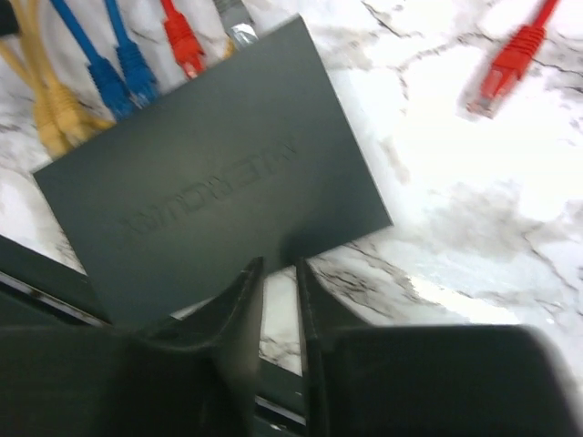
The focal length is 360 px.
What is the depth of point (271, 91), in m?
0.156
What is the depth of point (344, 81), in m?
0.178
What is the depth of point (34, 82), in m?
0.192
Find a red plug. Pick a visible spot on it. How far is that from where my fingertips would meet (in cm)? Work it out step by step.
Where the fingertips would meet: at (279, 267), depth ≈ 14.9 cm
Red plug: at (189, 54), depth ≈ 16.8 cm
Forward = object depth - fingertip depth = 16.8 - 14.9 = 1.9 cm
Right of the fingertips ≈ -4.4 cm
Down from the fingertips ≈ -9.8 cm
Distance = √(forward² + right² + down²) = √(1.9² + (-4.4)² + (-9.8)²) = 10.9 cm
